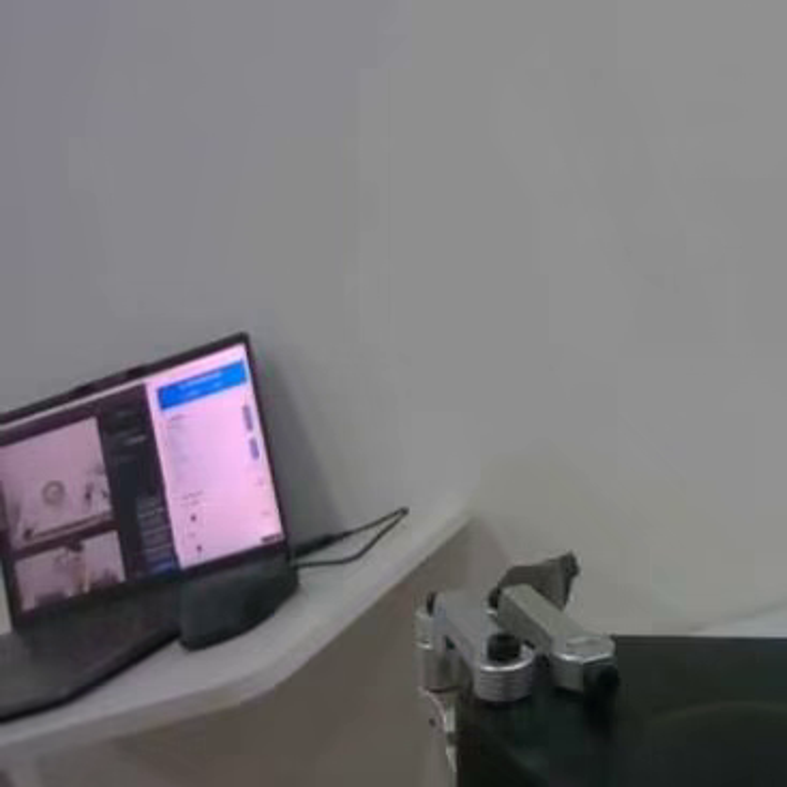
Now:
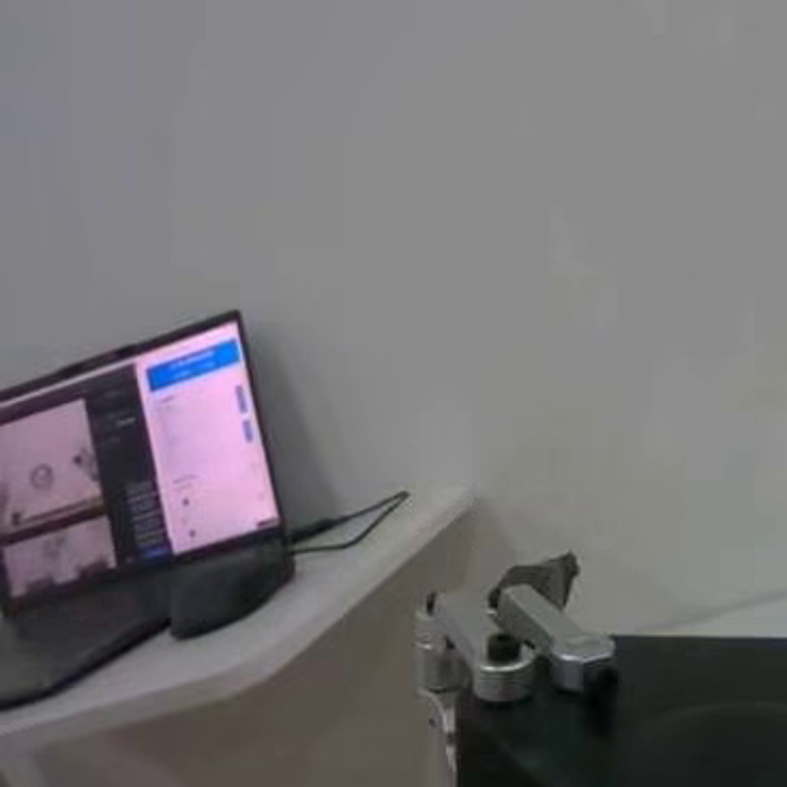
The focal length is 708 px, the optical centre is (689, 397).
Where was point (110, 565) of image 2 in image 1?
[119, 578]
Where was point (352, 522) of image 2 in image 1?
[354, 537]
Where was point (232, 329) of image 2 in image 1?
[240, 350]
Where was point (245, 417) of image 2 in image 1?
[251, 435]
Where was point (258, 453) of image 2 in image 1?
[264, 470]
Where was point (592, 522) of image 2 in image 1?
[587, 537]
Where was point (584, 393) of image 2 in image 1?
[579, 413]
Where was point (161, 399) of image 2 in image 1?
[171, 418]
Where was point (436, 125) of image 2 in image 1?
[438, 156]
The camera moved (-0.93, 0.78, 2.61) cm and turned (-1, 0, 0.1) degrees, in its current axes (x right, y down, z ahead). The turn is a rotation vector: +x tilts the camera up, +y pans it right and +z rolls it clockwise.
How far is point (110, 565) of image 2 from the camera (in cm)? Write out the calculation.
In image 1: (119, 578)
Lens distortion: too large to triangulate
Depth by eye: about 74.1 cm
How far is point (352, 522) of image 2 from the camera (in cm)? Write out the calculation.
In image 1: (354, 537)
Lens distortion: small
Without the rotation = (354, 537) rotated by (1, 0, -0.1) degrees = (355, 525)
Disparity in x = 355 - 352 = 3 px, too small to triangulate
Depth by eye: about 72.6 cm
